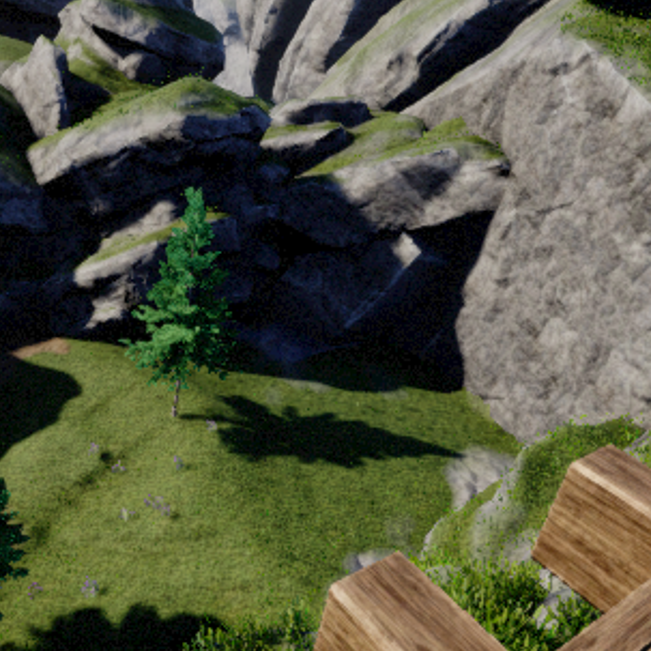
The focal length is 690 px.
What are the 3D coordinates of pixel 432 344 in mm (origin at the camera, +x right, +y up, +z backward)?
(6075, -1187, -40877)

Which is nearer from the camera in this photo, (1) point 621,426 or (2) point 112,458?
(1) point 621,426

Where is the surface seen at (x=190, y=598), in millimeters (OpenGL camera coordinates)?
(-4888, -9752, -23848)

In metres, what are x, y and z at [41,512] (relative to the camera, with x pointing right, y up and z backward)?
(-11.95, -7.86, -27.56)

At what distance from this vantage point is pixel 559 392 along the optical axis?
32228 millimetres

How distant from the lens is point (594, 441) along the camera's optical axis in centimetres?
2593

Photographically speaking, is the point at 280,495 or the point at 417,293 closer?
the point at 280,495

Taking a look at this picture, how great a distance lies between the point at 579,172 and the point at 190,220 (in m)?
16.8

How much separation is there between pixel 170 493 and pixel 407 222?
19092 mm

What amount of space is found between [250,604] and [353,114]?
29.1 m

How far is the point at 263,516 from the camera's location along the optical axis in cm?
2669

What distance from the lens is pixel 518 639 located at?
37.0 feet

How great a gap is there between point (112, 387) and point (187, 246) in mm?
8806

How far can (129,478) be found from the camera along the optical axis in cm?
2881

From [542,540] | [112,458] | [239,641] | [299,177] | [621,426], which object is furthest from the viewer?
[299,177]

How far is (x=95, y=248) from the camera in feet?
118

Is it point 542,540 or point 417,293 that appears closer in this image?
point 542,540

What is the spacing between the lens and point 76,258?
1421 inches

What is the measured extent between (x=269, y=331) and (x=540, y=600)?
91.1ft

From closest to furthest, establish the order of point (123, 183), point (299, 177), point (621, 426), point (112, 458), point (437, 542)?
point (437, 542) → point (621, 426) → point (112, 458) → point (123, 183) → point (299, 177)

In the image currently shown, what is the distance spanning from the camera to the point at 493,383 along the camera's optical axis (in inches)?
1451

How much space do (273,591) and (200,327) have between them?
10.8m

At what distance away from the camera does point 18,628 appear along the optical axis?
2272 centimetres
